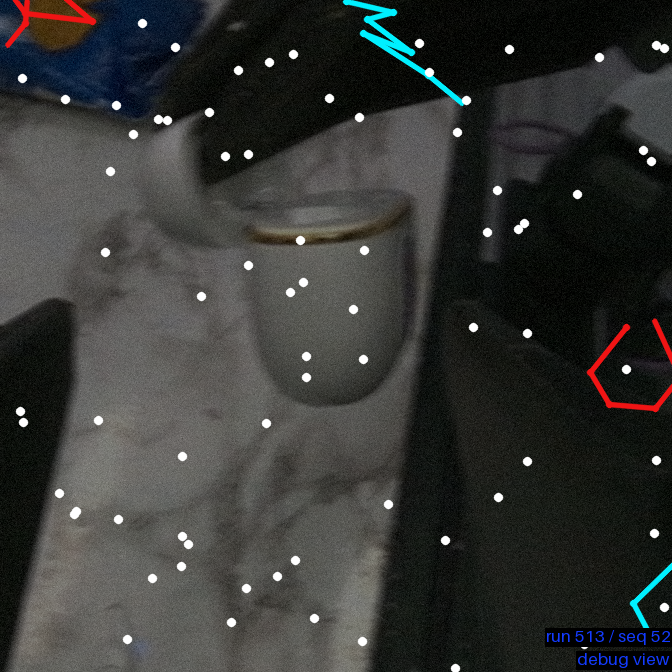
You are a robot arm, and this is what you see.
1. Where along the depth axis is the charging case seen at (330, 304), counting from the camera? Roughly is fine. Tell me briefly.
Maybe 11 centimeters.
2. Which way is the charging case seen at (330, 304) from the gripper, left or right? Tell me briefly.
My answer: right.
